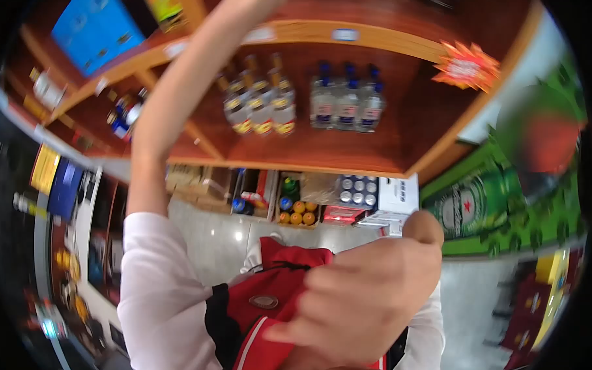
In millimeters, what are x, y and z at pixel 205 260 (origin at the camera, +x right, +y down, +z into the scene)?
(-781, 669, 1525)

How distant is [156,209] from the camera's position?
0.20 metres

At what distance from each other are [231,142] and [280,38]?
0.50 meters

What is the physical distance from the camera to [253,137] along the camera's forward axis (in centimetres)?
68.5

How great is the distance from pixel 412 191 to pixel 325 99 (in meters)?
0.72

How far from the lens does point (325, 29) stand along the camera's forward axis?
19.4 cm

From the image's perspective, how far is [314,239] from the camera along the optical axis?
5.432ft

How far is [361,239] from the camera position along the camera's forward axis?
1.57m

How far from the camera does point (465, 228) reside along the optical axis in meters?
0.80

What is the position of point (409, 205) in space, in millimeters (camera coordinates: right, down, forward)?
(612, 118, 950)

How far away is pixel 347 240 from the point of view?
163.1 centimetres

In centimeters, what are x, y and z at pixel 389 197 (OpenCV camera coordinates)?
(48.4, 6.8, 95.4)

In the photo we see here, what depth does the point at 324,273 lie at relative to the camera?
12.2cm

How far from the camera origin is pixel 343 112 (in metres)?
0.58
